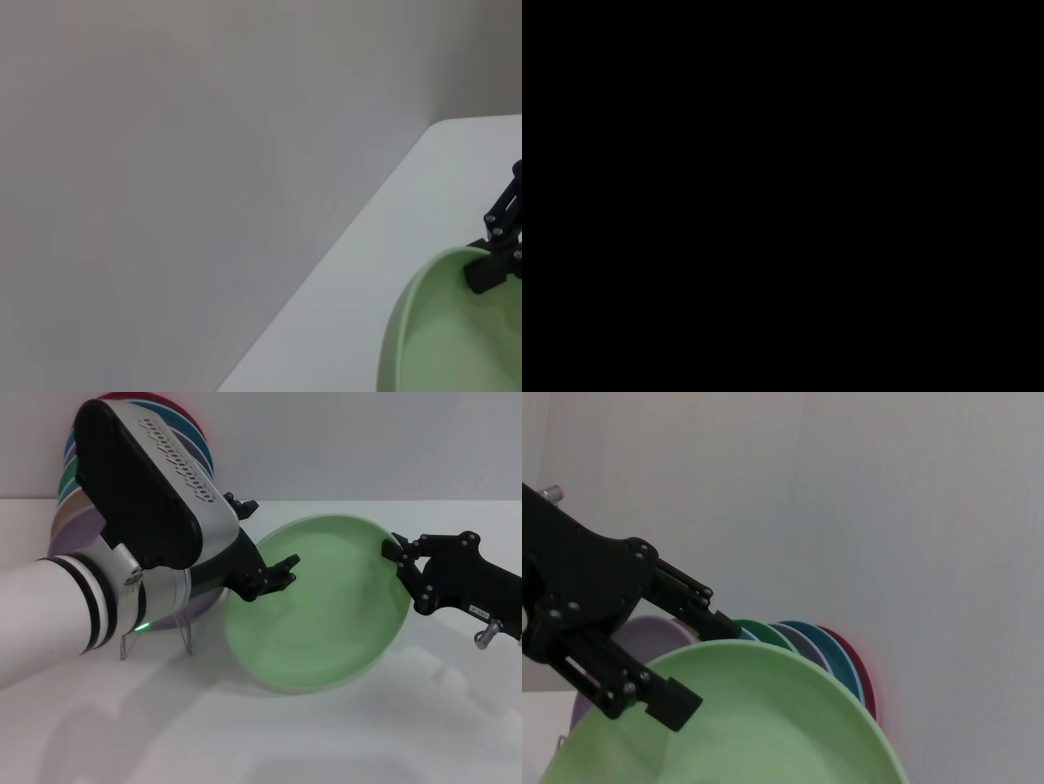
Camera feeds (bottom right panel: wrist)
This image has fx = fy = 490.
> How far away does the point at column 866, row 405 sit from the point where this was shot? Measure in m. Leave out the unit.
0.555
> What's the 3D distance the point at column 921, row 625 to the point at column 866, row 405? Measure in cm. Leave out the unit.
25.5
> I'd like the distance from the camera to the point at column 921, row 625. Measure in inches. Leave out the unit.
19.0
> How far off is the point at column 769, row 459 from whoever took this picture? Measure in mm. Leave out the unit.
651
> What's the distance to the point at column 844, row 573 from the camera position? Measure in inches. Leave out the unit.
21.7
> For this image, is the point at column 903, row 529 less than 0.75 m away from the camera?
Yes
